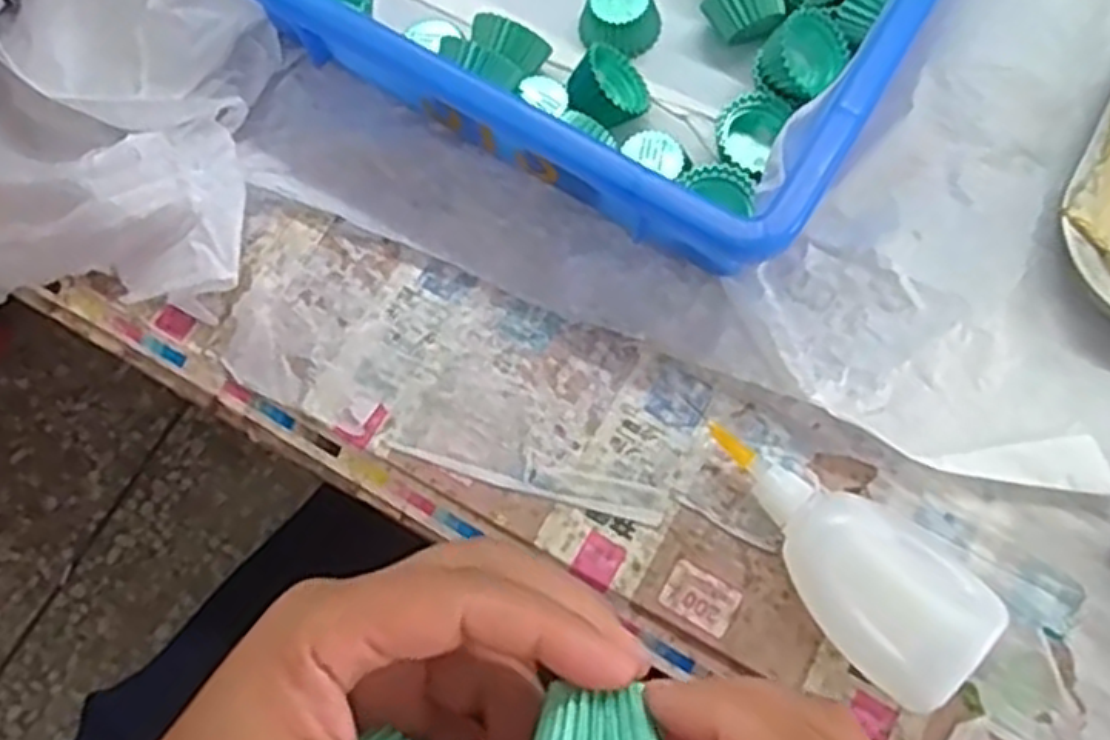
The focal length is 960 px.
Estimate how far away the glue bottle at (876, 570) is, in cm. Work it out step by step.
Edges: (709, 428), (975, 673)
Actual size ≈ 11.5 cm
Size in the image = √((975 − 709)² + (673 − 428)²) = 362 px
Depth = focal length × actual size ÷ size in the image = 960 × 11.5 ÷ 362 = 30.5 cm
